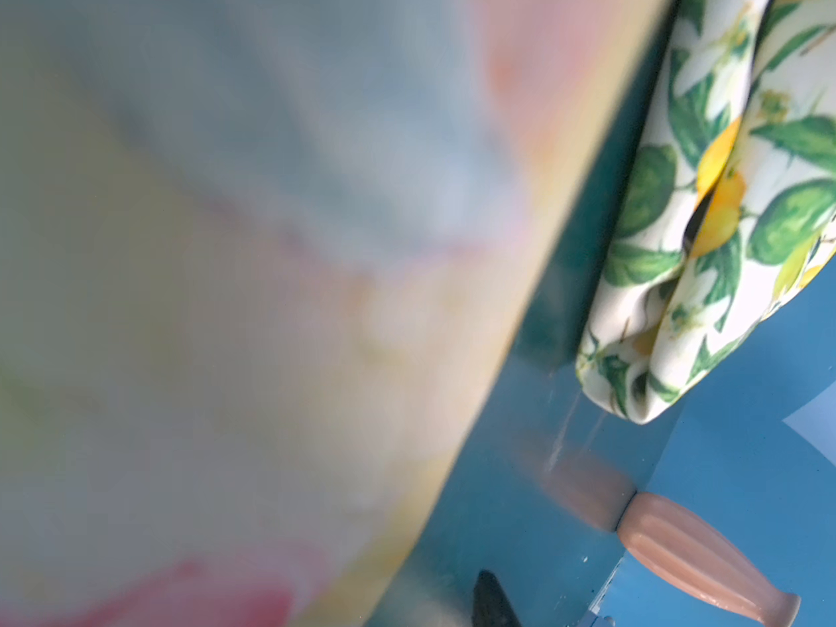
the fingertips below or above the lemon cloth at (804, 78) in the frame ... Below.
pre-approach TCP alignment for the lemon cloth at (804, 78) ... 3.3 inches to the right and 3.5 inches up.
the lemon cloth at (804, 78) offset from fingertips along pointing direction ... 1.7 inches.
